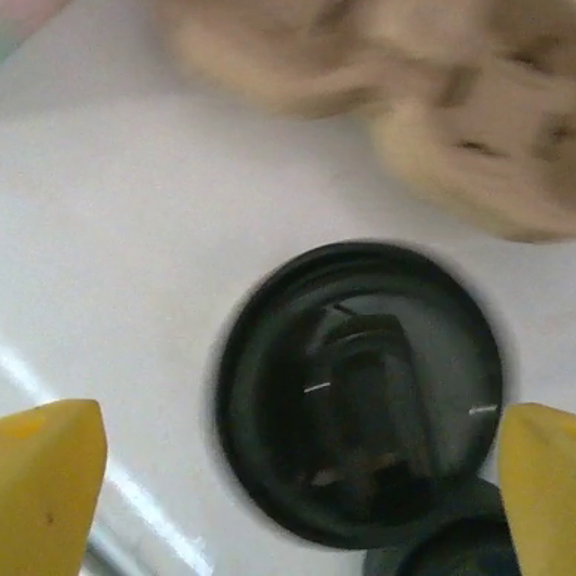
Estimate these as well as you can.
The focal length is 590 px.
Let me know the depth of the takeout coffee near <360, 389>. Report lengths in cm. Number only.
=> 15.8
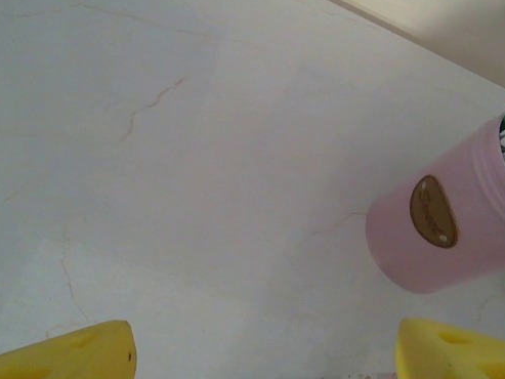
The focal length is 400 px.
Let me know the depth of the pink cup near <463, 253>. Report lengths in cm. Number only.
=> 29.6
